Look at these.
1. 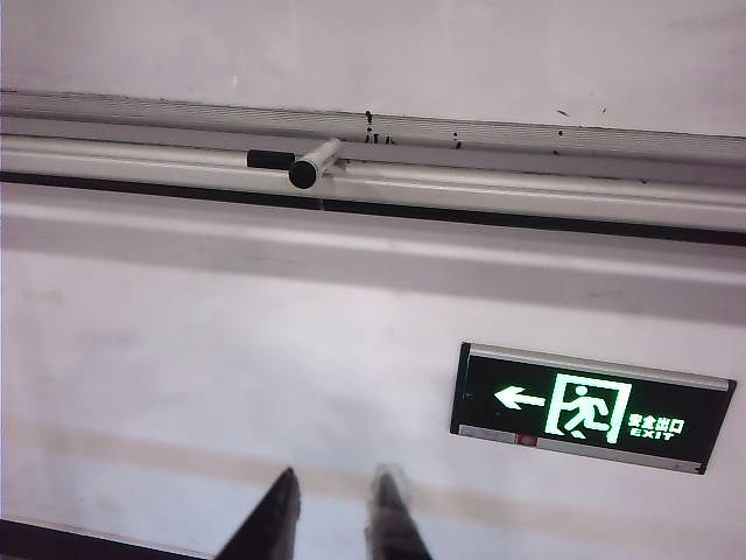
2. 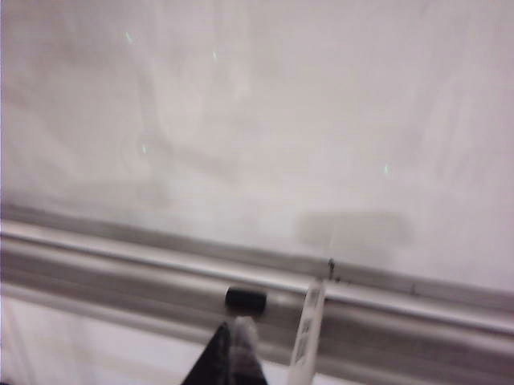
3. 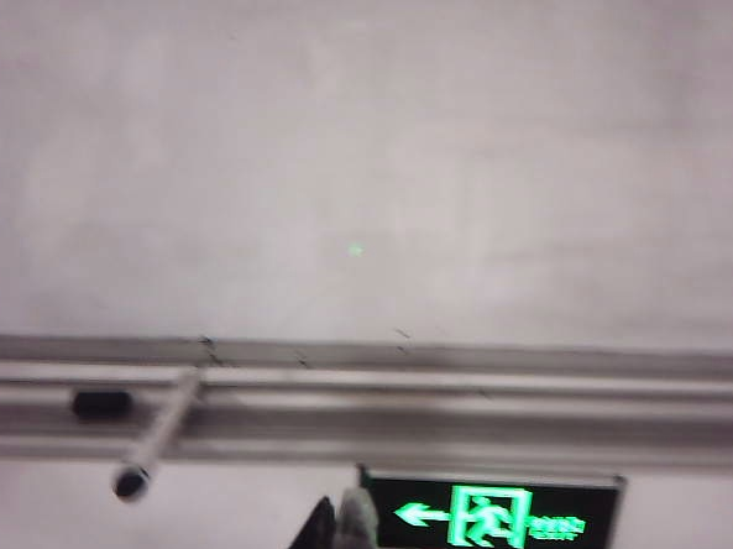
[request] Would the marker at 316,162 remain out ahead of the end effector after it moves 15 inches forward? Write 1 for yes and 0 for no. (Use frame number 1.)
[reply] 0
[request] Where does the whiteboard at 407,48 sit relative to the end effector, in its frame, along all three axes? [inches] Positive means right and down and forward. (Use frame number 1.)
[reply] (+1, -1, +13)
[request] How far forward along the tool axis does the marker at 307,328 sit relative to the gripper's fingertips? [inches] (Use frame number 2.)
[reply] 4
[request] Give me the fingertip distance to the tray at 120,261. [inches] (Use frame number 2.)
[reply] 12
